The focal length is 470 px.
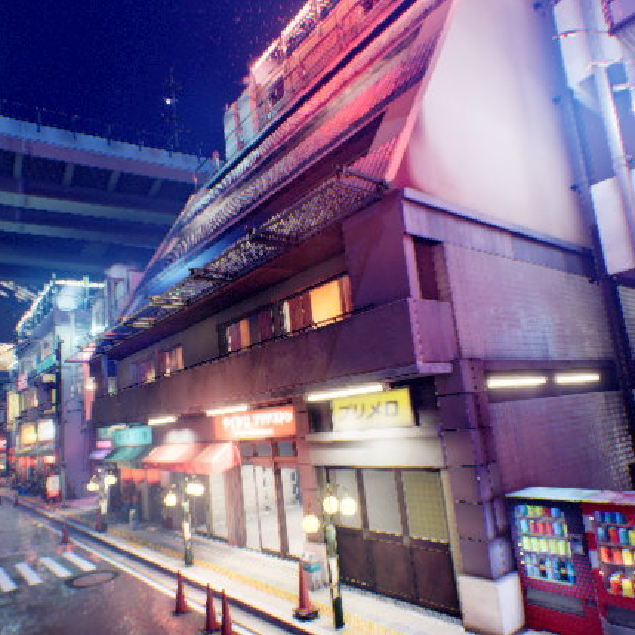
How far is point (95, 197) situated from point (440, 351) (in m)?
38.8

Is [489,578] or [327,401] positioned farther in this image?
[327,401]

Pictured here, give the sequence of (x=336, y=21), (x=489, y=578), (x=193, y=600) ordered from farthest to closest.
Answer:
(x=336, y=21) → (x=193, y=600) → (x=489, y=578)

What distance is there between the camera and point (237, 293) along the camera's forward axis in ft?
43.2

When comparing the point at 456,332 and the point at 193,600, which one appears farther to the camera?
the point at 193,600

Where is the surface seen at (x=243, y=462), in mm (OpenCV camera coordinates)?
(-3132, 6075, 19121)

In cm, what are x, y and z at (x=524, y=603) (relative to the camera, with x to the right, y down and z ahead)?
(328, 459, 764)

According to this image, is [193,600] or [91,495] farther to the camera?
[91,495]

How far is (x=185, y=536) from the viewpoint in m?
12.3

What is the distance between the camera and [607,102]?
36.8 feet

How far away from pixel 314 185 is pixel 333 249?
14.6 ft

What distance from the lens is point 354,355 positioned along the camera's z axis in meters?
8.65

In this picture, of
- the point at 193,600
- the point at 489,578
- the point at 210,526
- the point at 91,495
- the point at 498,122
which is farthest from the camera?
the point at 91,495

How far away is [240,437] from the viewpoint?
13.0 metres

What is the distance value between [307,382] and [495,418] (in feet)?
11.5

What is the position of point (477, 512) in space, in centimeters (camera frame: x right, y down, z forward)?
(254, 317, 773)

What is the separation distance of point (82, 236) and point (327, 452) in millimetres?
42168

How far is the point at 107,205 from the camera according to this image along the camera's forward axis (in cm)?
3953

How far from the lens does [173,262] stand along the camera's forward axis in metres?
19.5

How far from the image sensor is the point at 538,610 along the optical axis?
7.49 meters

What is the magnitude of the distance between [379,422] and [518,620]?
150 inches

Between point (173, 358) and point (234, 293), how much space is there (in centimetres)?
588

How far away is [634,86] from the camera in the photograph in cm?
1087
